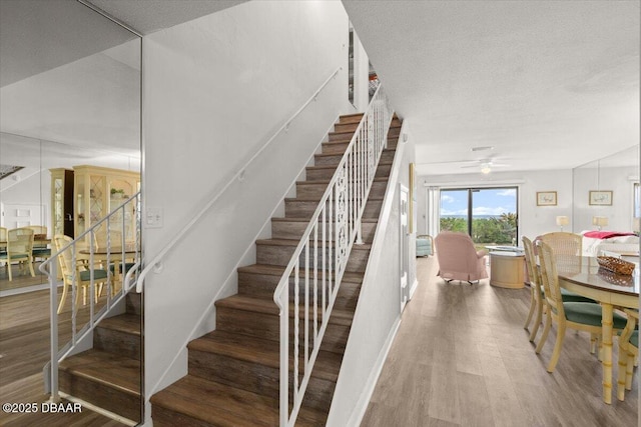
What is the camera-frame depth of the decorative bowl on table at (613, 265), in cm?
253.5
